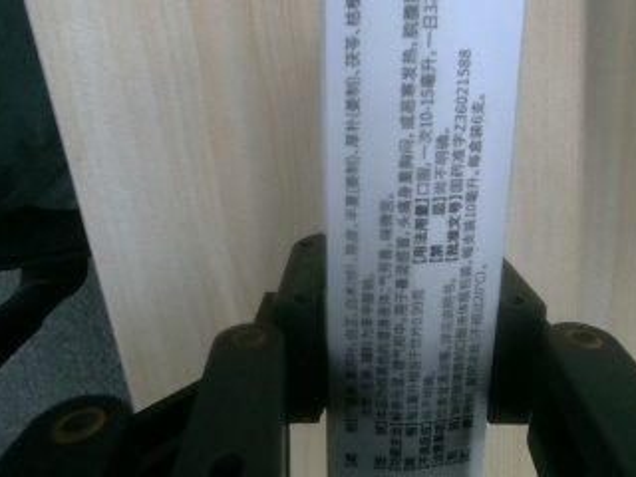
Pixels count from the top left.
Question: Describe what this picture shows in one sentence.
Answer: A black two-jawed gripper is around a white box printed with Chinese text, above a light wood-grain surface.

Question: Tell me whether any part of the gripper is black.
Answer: Yes, the gripper has black parts.

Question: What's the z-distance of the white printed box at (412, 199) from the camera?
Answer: Approx. 2.5 inches.

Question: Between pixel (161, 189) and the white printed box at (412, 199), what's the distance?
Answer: Approx. 4.8 inches.

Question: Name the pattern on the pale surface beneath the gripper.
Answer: Wood grain

